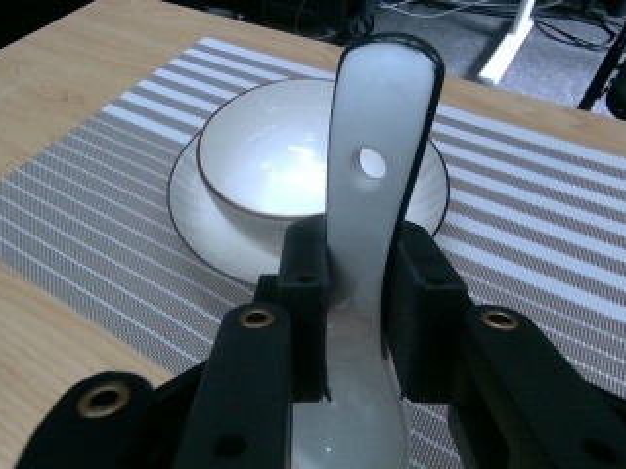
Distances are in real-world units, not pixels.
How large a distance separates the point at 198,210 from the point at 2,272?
0.134 metres

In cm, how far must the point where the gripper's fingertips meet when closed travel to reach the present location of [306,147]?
18.1

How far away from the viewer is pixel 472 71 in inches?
59.68

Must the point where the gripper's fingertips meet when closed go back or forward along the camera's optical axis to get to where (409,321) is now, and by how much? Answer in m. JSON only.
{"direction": "back", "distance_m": 0.033}

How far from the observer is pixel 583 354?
0.760 ft

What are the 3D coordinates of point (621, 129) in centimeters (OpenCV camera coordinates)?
(25.2, -8.6, 34.7)

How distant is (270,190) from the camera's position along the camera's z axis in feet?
0.911

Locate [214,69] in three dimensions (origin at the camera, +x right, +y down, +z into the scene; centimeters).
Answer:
(-9.8, -16.4, 41.9)

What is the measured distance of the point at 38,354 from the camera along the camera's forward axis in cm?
24.0

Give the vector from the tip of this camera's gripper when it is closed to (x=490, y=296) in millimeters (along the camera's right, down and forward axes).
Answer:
(98, 31, 143)

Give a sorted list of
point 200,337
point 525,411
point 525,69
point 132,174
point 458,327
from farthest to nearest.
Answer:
point 525,69
point 132,174
point 200,337
point 458,327
point 525,411

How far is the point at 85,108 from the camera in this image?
38.3 centimetres

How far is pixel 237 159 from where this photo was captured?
26.9 centimetres

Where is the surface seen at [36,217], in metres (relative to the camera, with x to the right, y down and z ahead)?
(-0.199, -0.012, 0.302)

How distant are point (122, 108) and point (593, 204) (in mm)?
390

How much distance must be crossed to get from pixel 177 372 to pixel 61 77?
0.346 metres

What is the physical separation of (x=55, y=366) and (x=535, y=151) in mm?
360

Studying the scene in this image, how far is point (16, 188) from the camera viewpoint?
0.321 m

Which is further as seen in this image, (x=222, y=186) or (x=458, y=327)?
(x=222, y=186)

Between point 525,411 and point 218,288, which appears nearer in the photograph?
point 525,411

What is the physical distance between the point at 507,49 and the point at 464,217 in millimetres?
1537

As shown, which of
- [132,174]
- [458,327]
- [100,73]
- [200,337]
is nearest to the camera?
[458,327]

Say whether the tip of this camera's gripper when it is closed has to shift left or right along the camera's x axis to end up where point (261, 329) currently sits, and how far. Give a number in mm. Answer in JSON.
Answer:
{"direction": "left", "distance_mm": 17}

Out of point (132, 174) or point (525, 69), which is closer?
point (132, 174)

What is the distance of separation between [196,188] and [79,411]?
23.9cm

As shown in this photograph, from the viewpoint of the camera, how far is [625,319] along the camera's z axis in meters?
0.243

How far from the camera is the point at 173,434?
63 mm
